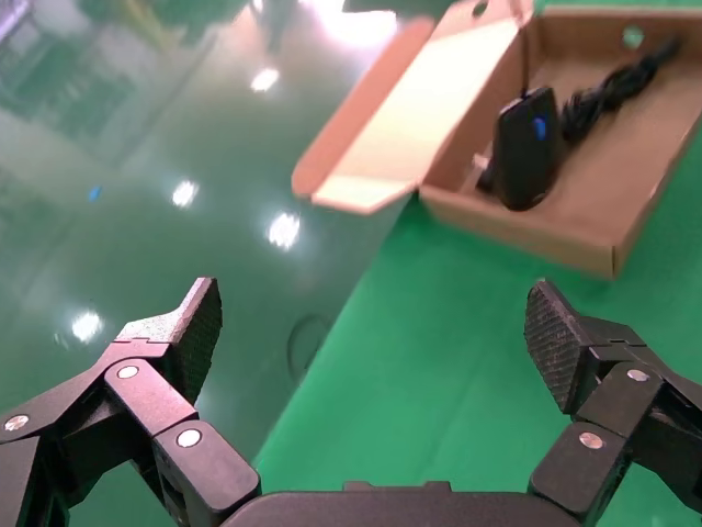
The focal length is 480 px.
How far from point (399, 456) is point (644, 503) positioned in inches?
6.71

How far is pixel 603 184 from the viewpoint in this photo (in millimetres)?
409

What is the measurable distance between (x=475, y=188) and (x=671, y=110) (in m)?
0.174

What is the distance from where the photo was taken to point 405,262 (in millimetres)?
462

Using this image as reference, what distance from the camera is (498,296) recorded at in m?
0.409

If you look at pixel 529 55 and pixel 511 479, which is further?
pixel 529 55

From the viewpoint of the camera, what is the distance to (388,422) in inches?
15.87

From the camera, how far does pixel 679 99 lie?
1.351 feet

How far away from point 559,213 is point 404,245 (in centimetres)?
14.3

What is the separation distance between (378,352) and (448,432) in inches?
3.64

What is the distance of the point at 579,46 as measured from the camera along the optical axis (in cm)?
47.8

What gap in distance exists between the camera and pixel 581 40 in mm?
473

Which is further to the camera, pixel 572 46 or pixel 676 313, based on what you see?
pixel 572 46

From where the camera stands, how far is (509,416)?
1.196ft

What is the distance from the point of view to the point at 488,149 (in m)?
0.493

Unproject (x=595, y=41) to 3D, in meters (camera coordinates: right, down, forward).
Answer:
(0.237, -0.216, 0.465)

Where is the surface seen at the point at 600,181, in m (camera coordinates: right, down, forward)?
(0.214, -0.070, 0.411)

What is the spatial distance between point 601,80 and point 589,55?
0.118ft

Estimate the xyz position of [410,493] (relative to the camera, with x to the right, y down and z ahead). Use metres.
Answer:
(0.010, 0.038, 0.078)

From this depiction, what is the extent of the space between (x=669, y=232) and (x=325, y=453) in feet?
1.093
